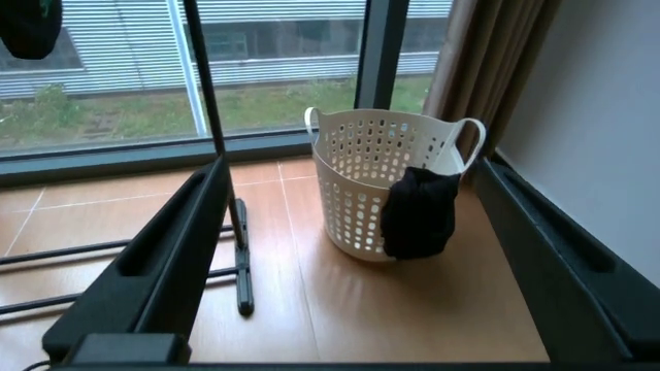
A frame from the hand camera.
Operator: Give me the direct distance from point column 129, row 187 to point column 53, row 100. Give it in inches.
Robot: 14.7 in
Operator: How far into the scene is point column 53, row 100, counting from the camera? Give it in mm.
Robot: 1107 mm
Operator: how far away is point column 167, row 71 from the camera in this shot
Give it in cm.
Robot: 112.5 cm
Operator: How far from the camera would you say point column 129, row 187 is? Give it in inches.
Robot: 45.9 in
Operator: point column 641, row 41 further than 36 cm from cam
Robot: yes
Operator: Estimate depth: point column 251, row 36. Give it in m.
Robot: 1.109 m
